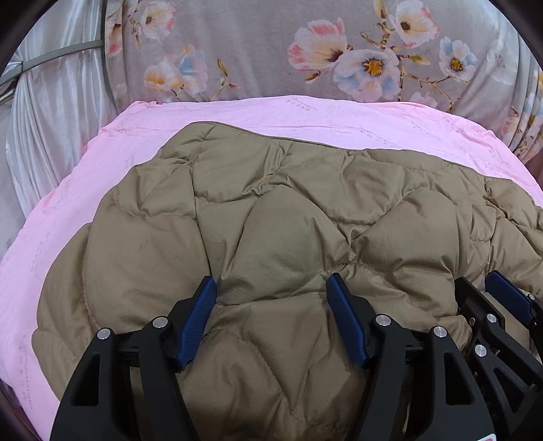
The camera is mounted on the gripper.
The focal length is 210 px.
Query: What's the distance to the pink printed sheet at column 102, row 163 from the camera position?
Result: 368mm
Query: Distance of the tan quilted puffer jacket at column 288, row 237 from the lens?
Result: 113mm
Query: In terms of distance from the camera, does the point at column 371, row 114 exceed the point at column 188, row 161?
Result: Yes
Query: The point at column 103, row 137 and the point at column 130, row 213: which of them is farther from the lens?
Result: The point at column 103, row 137
